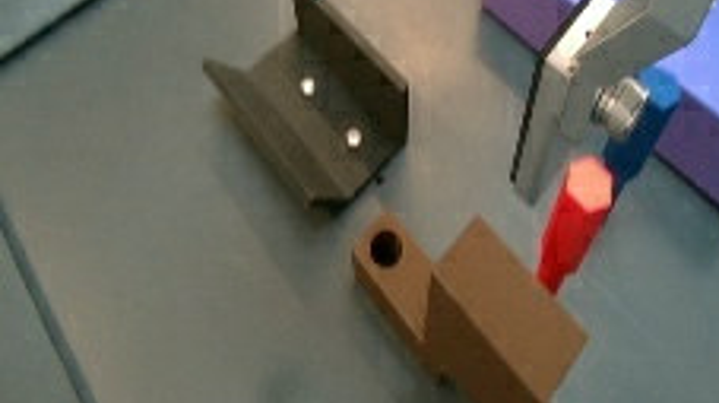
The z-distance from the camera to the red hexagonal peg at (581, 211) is 22.5 centimeters.
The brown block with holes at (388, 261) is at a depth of 32.1 centimeters.
